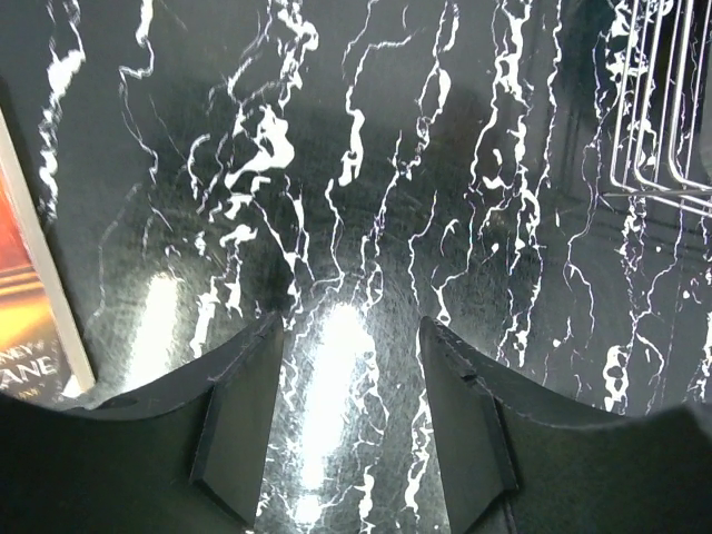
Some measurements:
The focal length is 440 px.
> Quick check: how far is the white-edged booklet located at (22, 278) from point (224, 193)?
11.6 cm.
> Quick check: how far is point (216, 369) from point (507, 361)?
27.3 cm.
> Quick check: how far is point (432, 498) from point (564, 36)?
36.6 cm.
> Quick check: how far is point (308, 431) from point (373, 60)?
25.4 cm.
